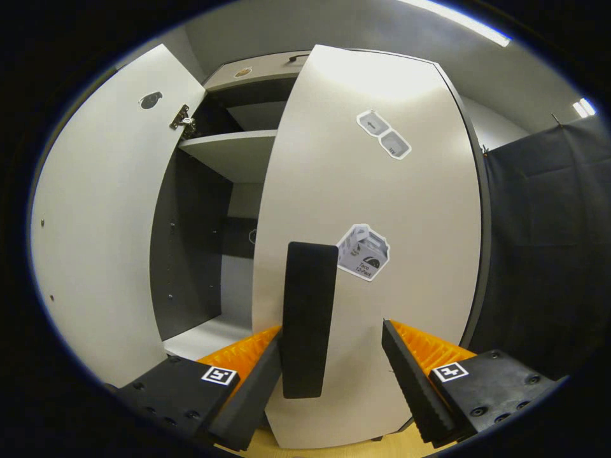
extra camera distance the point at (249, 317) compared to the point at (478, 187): 12.1 in
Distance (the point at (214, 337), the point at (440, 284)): 17.7 in
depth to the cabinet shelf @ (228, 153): 13.7 in
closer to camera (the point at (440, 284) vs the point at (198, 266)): The point at (440, 284)
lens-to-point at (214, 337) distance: 14.2 in
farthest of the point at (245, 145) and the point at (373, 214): The point at (245, 145)
